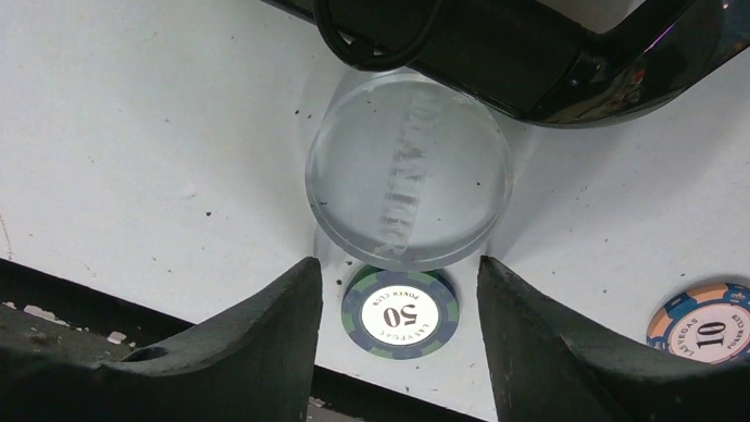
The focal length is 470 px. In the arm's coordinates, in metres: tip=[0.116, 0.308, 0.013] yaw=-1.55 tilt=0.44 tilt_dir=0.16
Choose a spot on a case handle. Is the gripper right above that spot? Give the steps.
Case handle: at (588, 56)
Where the gripper would land: (399, 268)
Gap right in the picture: about 0.042 m
Gap up in the picture: about 0.068 m
Picture right, in the arm's axes = (cos(yaw), sin(yaw)) = (cos(-1.55), sin(-1.55)) = (0.021, -1.000)
Picture up, in the arm's axes = (-sin(yaw), cos(yaw)) = (1.000, 0.021)
Move = gap right * picture right + gap up * picture up = 0.042 * (0.021, -1.000) + 0.068 * (1.000, 0.021) = (0.069, -0.041) m
Goal = tip + move = (0.116, 0.308) + (0.069, -0.041) = (0.185, 0.267) m
Length of the move = sqrt(0.069^2 + (-0.041)^2) = 0.080 m
Lined up (within 0.02 m)? 0.080 >= 0.02, so no
